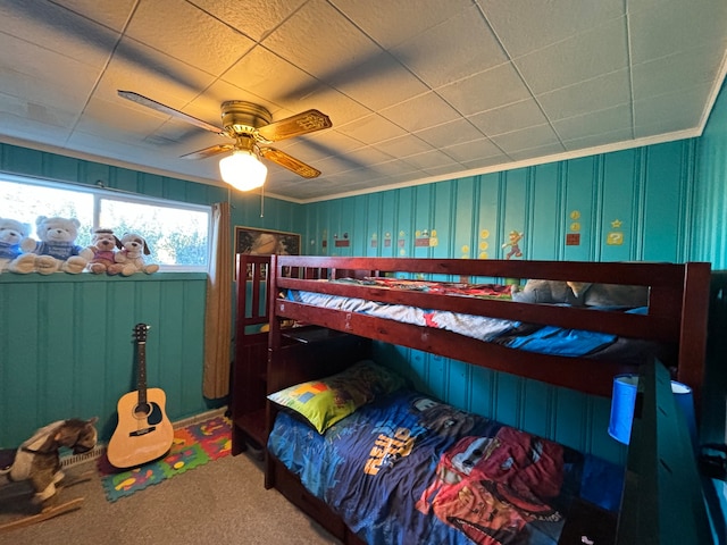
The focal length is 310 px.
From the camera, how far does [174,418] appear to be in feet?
9.53

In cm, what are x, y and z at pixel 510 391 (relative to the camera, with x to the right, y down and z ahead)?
(111, 90, 231)

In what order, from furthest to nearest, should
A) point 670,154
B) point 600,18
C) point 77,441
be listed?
point 77,441
point 670,154
point 600,18

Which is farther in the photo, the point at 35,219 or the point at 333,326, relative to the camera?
the point at 35,219

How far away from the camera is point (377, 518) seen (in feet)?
5.04

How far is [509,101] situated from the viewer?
1520 mm

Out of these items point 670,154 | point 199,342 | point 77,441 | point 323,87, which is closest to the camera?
point 323,87

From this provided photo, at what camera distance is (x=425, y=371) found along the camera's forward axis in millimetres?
2777

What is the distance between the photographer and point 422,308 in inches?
58.6

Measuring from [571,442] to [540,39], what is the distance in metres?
2.35

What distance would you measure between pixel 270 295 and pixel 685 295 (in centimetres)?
215

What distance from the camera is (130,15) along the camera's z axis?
105 cm

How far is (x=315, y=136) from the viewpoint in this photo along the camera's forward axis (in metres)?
2.03

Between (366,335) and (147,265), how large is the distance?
225cm

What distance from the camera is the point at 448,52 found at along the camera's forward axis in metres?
1.20

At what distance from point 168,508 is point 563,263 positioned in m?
2.67

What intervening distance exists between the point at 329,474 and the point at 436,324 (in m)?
1.14

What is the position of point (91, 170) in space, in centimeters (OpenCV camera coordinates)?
(-224, -84, 252)

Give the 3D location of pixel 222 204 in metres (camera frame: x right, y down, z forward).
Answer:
(-1.40, -0.67, 3.02)

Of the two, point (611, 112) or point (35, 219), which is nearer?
point (611, 112)

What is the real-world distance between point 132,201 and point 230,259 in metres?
0.97

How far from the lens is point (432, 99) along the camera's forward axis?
5.01 ft

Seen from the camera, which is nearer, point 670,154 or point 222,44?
point 222,44
